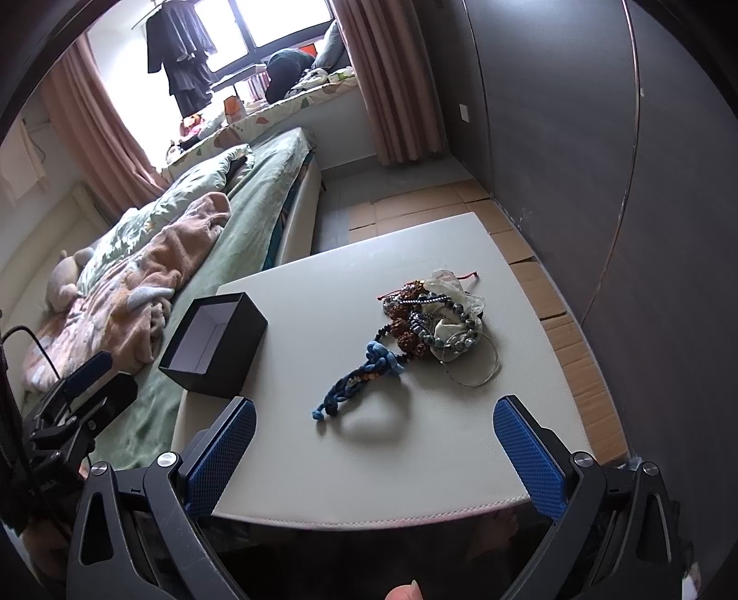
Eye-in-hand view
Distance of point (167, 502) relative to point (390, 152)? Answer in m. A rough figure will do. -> 1.75 m
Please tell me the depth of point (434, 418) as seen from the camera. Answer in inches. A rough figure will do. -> 9 in
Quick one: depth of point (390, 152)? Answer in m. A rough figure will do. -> 1.46 m
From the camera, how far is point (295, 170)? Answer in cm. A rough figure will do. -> 104 cm
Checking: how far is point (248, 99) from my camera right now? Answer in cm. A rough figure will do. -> 171 cm
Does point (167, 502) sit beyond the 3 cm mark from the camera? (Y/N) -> Y
